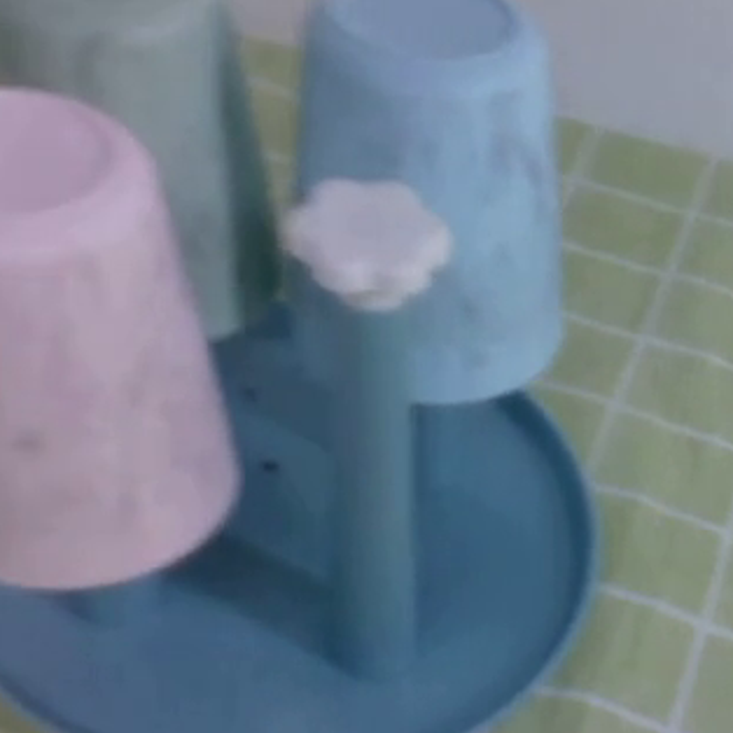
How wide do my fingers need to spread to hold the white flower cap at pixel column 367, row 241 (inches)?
around 1.2 in
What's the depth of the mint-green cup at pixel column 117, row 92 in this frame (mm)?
around 323 mm
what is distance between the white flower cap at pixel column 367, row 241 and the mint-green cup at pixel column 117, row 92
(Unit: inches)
around 3.3 in
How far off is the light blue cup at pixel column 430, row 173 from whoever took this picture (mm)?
around 329 mm
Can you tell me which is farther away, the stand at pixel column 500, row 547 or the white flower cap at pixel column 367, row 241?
the stand
